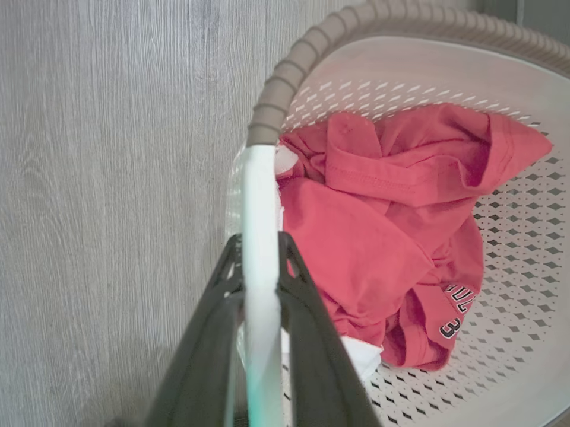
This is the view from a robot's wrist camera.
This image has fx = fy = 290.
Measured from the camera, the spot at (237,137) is 408 mm away.
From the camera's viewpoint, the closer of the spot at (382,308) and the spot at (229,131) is the spot at (382,308).
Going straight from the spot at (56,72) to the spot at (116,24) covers 94 mm.
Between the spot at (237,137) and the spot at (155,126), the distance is 110 mm.
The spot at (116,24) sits 334 mm from the camera.
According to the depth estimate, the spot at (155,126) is 368 mm from the camera.
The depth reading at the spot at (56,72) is 320 mm.
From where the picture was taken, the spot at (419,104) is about 192 mm away.
